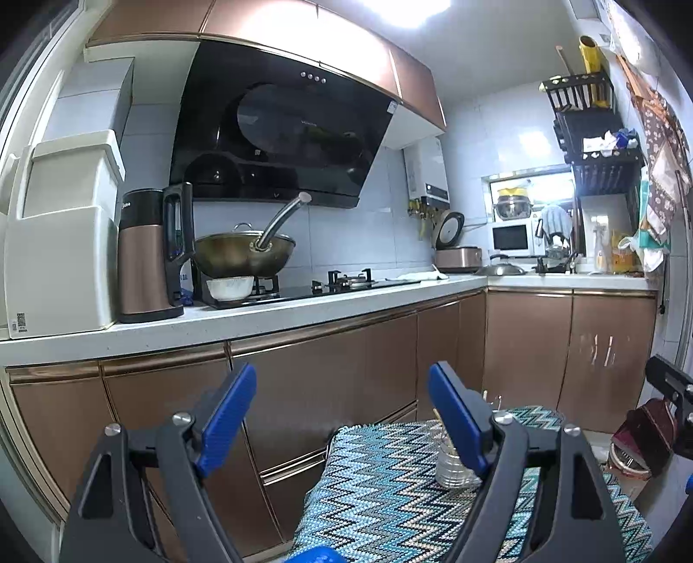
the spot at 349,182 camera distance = 1184 mm
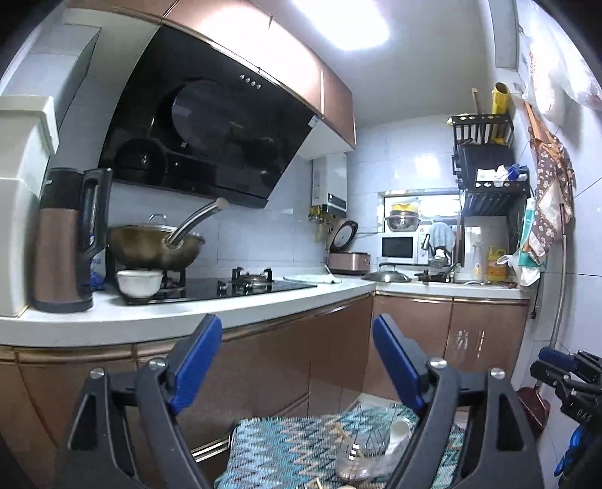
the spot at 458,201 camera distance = 1457 mm
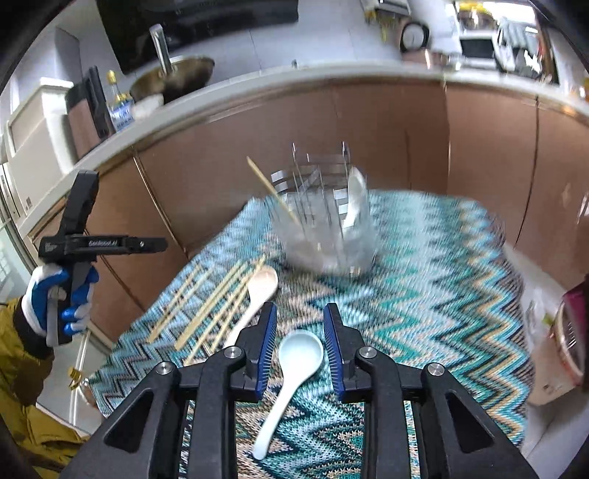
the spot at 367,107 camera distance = 599 mm
